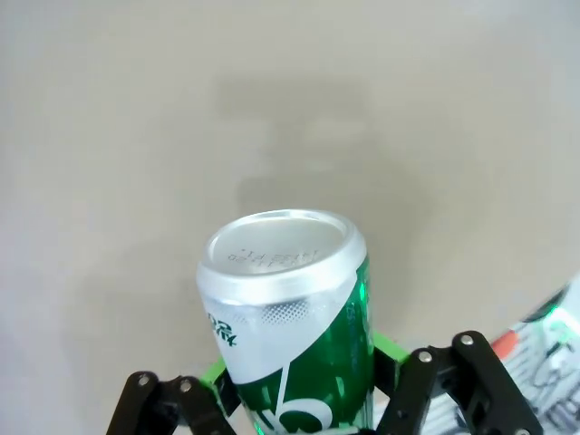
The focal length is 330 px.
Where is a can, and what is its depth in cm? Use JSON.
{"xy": [283, 274], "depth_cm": 8.3}
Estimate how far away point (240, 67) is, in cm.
16.1
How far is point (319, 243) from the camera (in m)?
0.094
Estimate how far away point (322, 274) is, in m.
0.084
